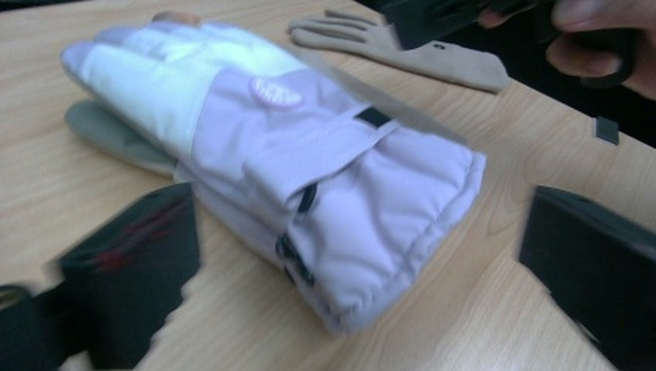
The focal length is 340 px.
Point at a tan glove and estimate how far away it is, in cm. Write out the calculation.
Position in the image: (342, 33)
Endpoints: (291, 21), (506, 75)
Apparent size = sqrt((506 - 291)^2 + (75 - 21)^2) = 222 px
True size ≈ 25.1 cm
Depth = focal length * true size / apparent size = 340 * 25.1 / 222 = 38.4 cm
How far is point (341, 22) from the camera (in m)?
0.392
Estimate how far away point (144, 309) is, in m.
0.066
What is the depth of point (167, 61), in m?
0.183
